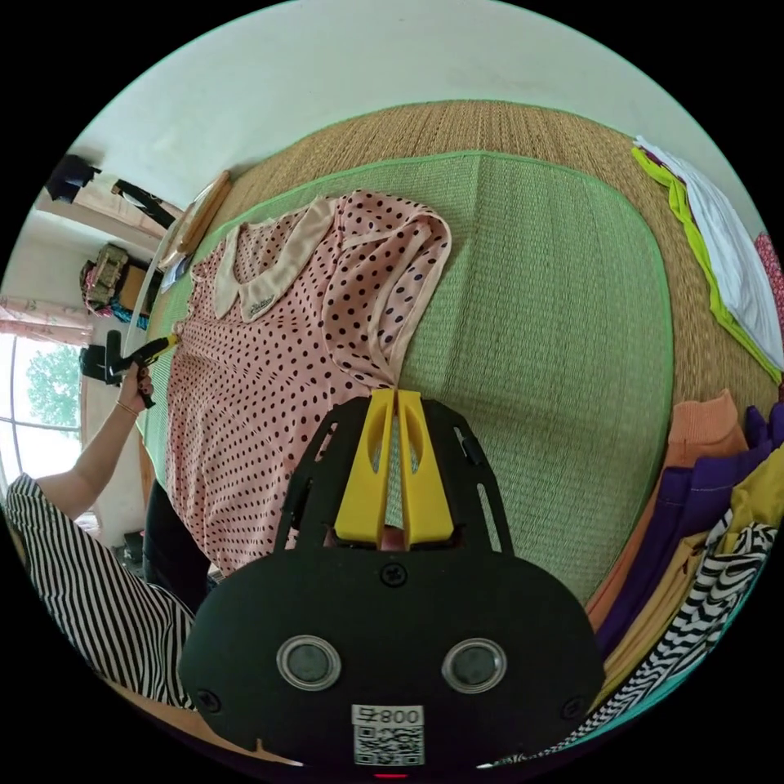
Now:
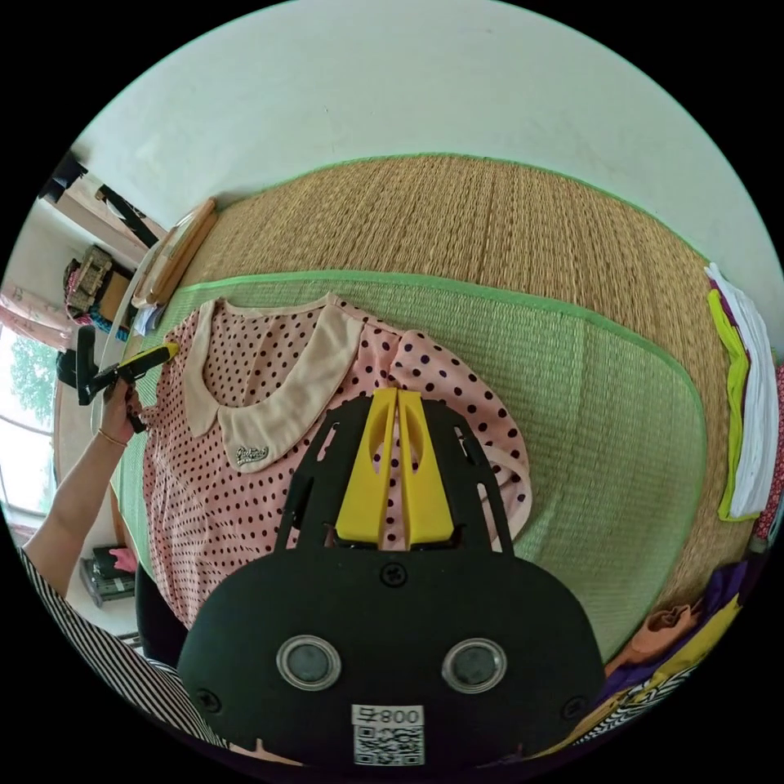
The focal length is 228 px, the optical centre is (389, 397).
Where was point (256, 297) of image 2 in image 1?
[270, 213]
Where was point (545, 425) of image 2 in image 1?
[458, 209]
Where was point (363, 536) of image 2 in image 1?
on the gripper
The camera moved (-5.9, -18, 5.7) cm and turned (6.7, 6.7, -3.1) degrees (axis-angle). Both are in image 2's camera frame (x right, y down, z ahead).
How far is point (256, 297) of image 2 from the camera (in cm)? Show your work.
In image 1: (270, 213)
Lens distortion: too large to triangulate
Depth by eye ≈ 25.6 cm
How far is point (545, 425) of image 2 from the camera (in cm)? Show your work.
In image 1: (458, 209)
Lens distortion: too large to triangulate
Depth by eye ≈ 14.5 cm
